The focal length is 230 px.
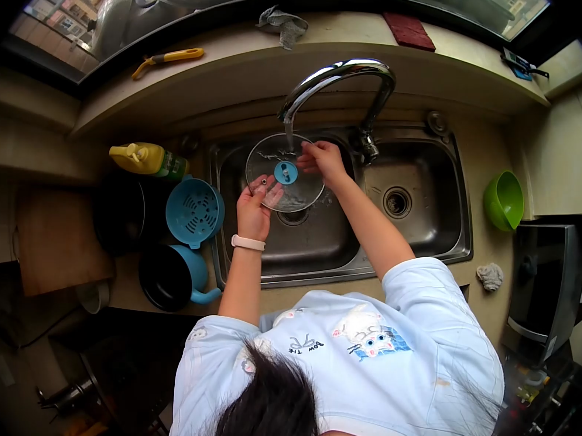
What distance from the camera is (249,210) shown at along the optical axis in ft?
1.308

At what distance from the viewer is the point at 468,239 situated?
543 mm

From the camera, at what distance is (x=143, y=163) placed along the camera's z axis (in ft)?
1.365

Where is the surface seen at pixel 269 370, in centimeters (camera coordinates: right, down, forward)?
(-2.2, 15.9, 19.6)

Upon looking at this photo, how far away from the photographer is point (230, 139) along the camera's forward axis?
619 mm

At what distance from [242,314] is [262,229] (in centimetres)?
15.9

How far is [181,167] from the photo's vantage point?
54.6cm

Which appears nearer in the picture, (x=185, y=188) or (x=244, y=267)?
(x=244, y=267)

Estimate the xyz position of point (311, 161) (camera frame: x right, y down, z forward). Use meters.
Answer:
(0.043, -0.120, 0.469)

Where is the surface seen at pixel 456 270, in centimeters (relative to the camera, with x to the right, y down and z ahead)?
(50.9, 15.3, 54.4)

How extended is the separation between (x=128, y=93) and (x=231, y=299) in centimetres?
48.5

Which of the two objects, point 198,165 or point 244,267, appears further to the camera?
point 198,165

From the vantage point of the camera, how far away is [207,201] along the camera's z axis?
0.603 m

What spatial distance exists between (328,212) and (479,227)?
0.524 m

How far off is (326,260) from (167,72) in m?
0.676

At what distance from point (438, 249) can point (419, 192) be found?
0.217 meters

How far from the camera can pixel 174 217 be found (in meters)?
0.600

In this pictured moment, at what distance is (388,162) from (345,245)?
35.1 cm

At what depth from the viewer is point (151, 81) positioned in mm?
326

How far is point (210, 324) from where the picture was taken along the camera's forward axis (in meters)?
0.333
